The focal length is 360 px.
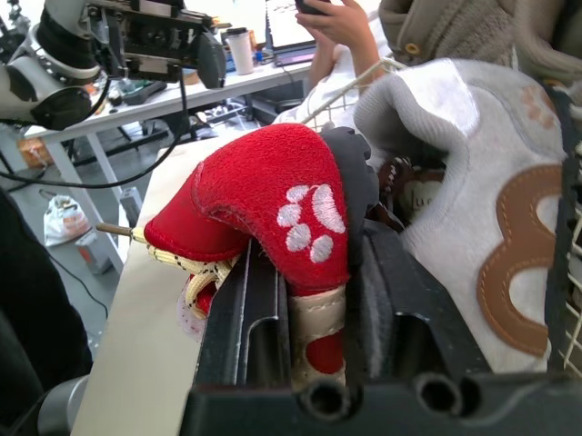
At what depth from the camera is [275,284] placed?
0.066 metres

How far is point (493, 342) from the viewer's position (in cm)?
8.0

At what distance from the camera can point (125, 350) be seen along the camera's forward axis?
1.044 feet

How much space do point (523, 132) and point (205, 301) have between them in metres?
0.096

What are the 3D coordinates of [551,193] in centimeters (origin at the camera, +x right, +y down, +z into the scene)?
(6.7, -0.6, 8.9)

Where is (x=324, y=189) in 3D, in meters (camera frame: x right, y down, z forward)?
(0.007, -0.006, 0.071)

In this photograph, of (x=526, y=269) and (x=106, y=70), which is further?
(x=106, y=70)

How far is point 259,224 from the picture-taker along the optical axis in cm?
6.7

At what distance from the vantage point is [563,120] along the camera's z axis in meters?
0.100

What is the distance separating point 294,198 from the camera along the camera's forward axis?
0.224 ft

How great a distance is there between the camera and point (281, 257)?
67 mm

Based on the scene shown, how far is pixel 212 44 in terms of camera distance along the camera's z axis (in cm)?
24.3

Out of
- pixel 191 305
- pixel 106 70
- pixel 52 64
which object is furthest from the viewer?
pixel 52 64

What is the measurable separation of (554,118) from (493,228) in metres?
0.039

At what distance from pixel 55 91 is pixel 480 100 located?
40.2 cm

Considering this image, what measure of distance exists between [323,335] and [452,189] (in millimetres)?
48

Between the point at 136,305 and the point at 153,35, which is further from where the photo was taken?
the point at 136,305

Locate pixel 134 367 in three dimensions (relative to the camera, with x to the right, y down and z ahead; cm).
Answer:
(-13.1, 12.7, 30.1)

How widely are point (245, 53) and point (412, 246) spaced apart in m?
1.172

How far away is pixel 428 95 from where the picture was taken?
9.3 centimetres

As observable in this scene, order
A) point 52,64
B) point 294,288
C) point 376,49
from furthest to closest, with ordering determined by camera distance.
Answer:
point 376,49 → point 52,64 → point 294,288

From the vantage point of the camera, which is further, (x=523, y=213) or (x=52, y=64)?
(x=52, y=64)

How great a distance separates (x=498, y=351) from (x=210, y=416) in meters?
0.067
